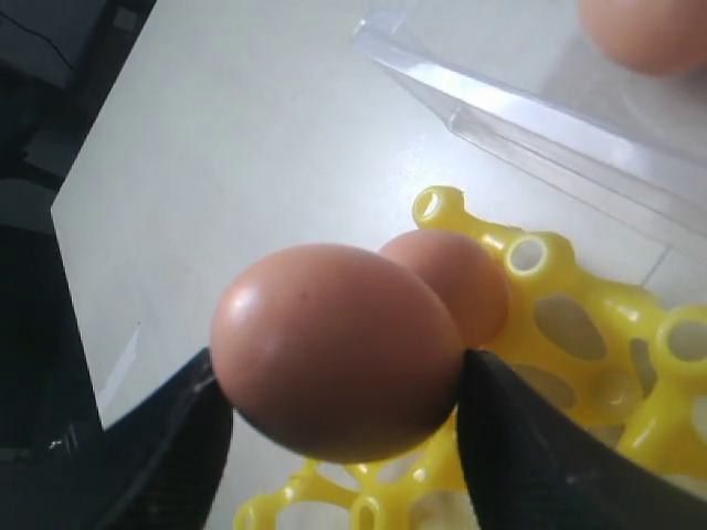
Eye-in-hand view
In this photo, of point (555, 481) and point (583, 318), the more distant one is point (583, 318).
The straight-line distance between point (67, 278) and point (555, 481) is 23.9 inches.
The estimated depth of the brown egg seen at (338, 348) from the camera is 3.5 inches.
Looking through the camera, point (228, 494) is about 2.6 inches away.
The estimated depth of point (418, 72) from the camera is 7.0 inches.
